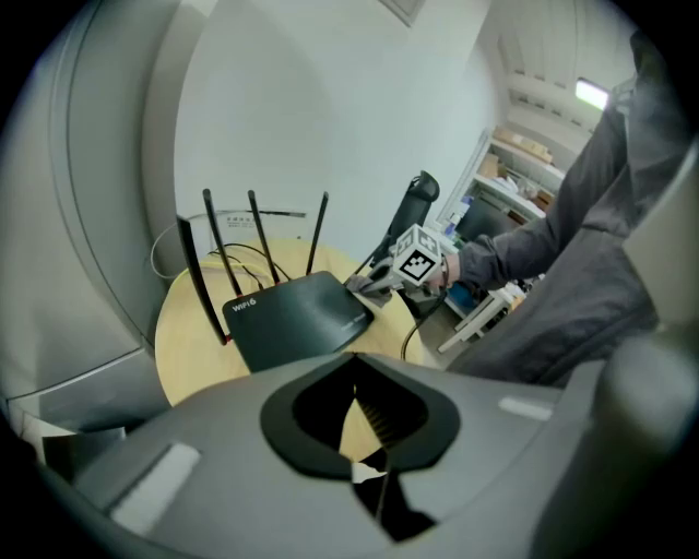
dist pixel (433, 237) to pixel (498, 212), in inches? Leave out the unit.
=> 51.6
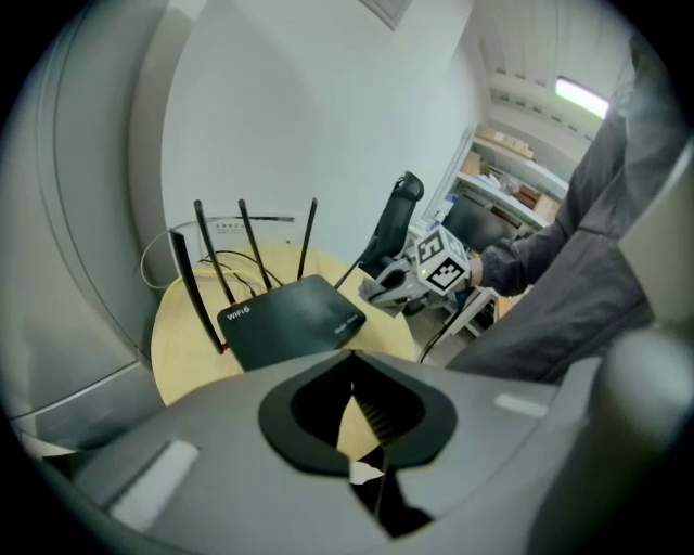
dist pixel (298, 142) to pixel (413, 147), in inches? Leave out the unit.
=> 27.9
